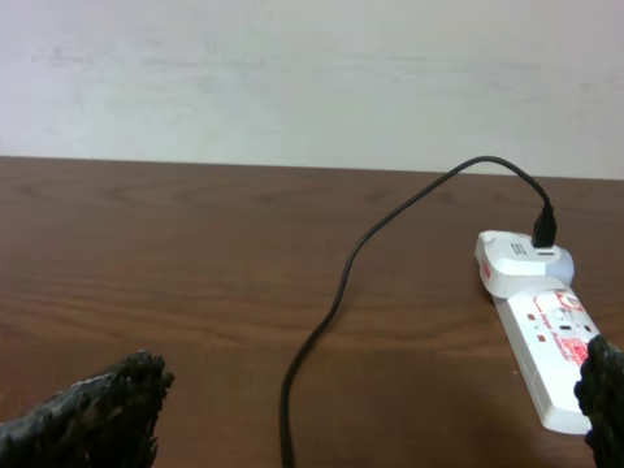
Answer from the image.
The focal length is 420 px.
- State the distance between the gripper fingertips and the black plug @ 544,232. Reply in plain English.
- About 11.2 in straight-line.
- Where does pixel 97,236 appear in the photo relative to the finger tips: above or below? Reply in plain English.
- In the photo, pixel 97,236 is above the finger tips.
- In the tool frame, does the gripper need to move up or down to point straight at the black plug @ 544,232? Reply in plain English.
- For pointing at the black plug @ 544,232, the required vertical shift in the gripper's frame is down.
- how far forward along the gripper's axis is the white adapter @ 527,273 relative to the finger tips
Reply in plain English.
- 8.5 in.
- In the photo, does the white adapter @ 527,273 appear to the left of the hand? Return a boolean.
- False
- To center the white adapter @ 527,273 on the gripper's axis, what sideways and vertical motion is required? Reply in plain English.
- Move 5.1 in to the right and 3.7 in down.
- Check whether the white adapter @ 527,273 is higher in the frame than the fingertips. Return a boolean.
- True.
